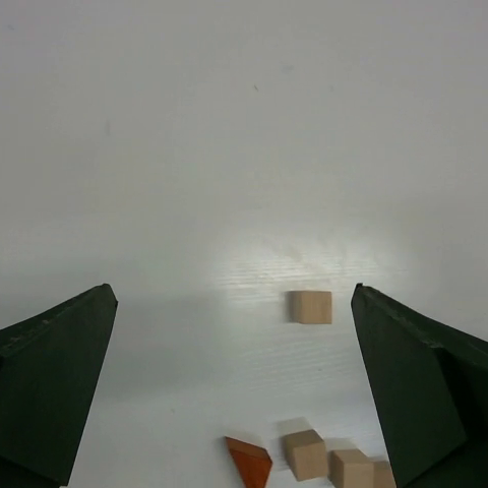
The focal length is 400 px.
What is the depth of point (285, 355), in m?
0.383
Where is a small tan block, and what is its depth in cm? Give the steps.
Location: (310, 305)
Edge pixels: (292, 307), (331, 307)
Span in pixels = 331 - 292 = 39 px
Real span ≈ 3.6 cm
Distance from the camera = focal length · real span / span in pixels = 400 · 3.6 / 39 = 36.9 cm
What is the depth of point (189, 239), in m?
0.379
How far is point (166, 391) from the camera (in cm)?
36.0
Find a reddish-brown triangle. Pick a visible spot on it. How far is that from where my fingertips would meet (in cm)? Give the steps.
Where the fingertips would meet: pixel (231, 294), depth ≈ 14.9 cm
Reddish-brown triangle: pixel (253, 463), depth ≈ 34.0 cm
Forward = object depth - fingertip depth = 34.0 - 14.9 = 19.1 cm
Right of the fingertips ≈ 1.0 cm
Down from the fingertips ≈ 16.9 cm
Straight-line distance = √(forward² + right² + down²) = √(19.1² + 1.0² + 16.9²) = 25.5 cm
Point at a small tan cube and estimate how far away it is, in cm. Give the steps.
Location: (305, 452)
Edge pixels: (286, 459), (325, 451)
Span in pixels = √((325 - 286)² + (459 - 451)²) = 40 px
Real span ≈ 3.6 cm
Distance from the camera = focal length · real span / span in pixels = 400 · 3.6 / 40 = 36.0 cm
